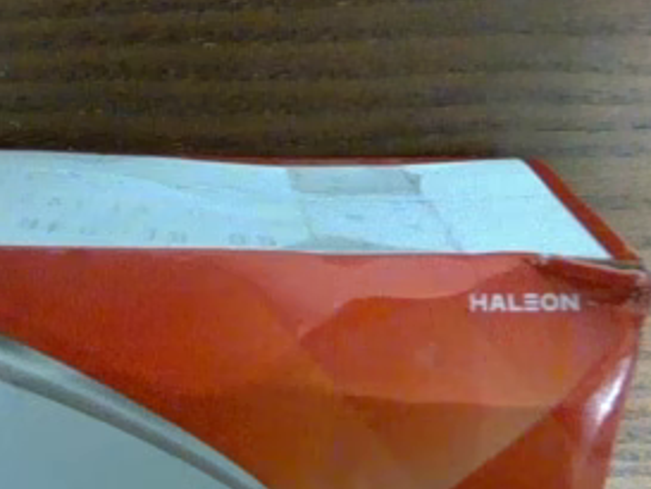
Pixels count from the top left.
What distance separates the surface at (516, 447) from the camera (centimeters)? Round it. roughly 7 cm
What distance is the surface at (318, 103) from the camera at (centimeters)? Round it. roughly 9 cm
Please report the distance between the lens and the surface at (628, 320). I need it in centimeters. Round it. roughly 7 cm
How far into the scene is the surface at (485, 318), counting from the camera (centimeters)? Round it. roughly 6 cm
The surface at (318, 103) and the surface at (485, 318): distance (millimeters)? roughly 34 mm
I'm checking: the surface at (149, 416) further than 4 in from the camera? no
